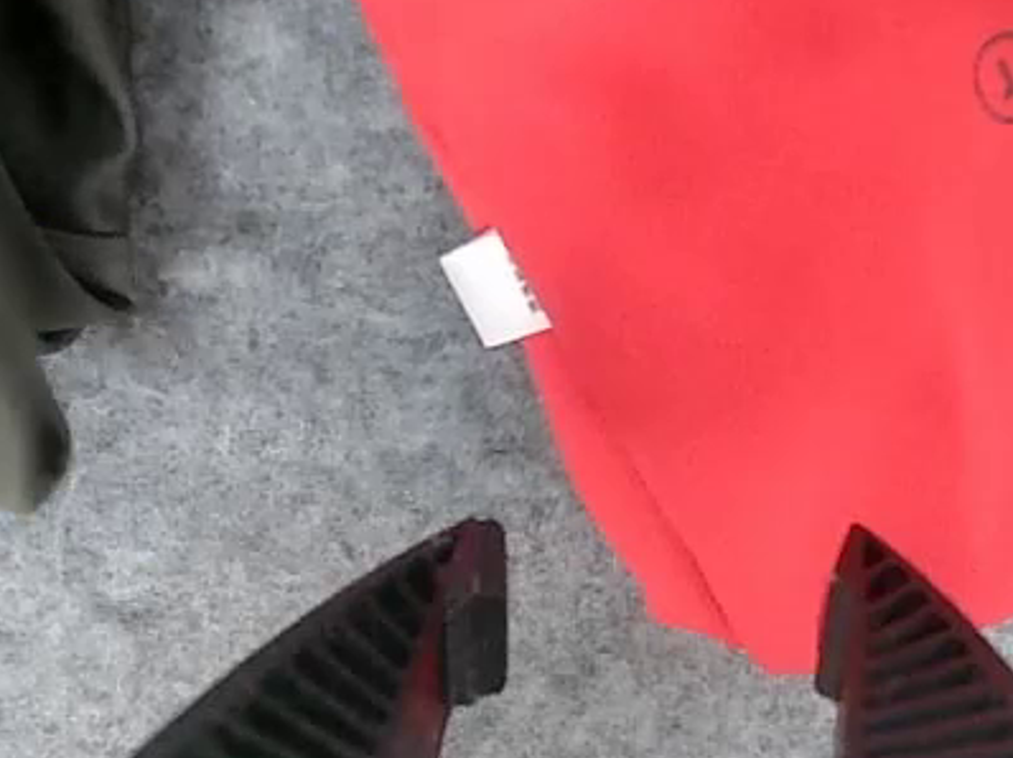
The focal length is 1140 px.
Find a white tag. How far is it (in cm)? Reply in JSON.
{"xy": [495, 291], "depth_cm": 15.0}
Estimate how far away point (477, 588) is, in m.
0.121
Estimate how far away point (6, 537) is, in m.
0.198
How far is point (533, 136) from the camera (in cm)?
14.0
